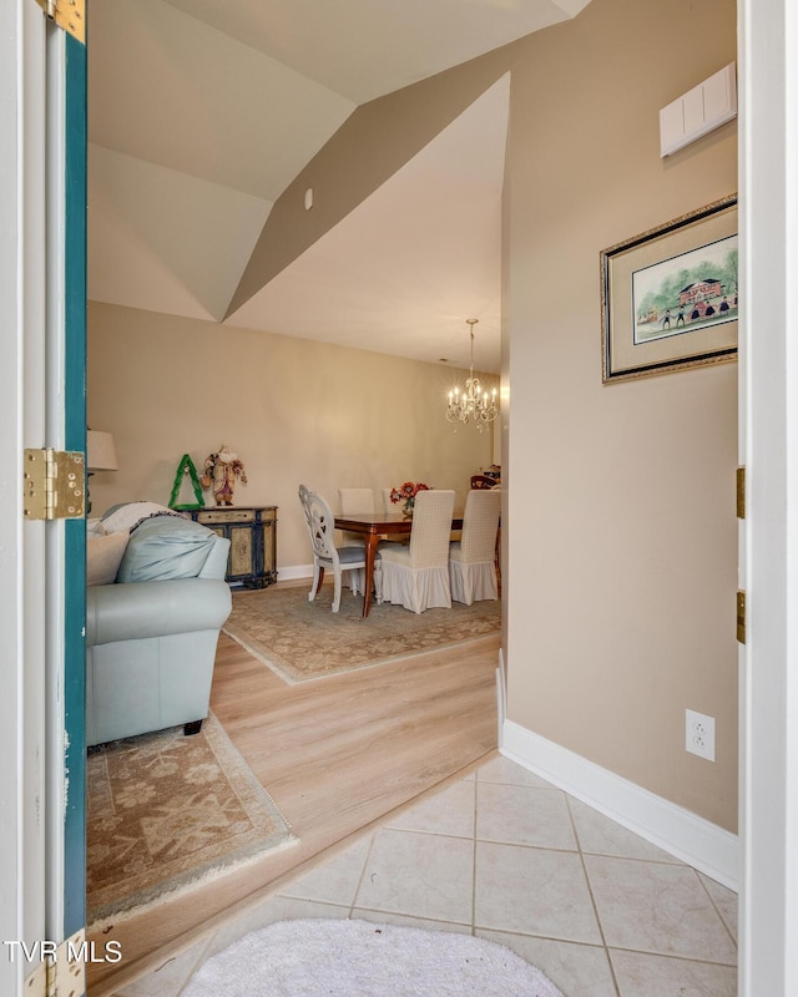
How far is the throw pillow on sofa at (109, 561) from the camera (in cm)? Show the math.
Endpoints: (108, 534), (108, 584)
True span ≈ 21.1 cm
Span in pixels = 584 - 534 = 50 px
Focal length ≈ 480 px
Distance = focal length * true span / span in pixels = 480 * 21.1 / 50 = 202.6 cm
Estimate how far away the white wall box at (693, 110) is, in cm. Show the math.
Endpoints: (734, 63), (662, 158)
True span ≈ 32.1 cm
Span in pixels = sqrt((734 - 662)^2 + (158 - 63)^2) = 119 px
Distance = focal length * true span / span in pixels = 480 * 32.1 / 119 = 129.5 cm
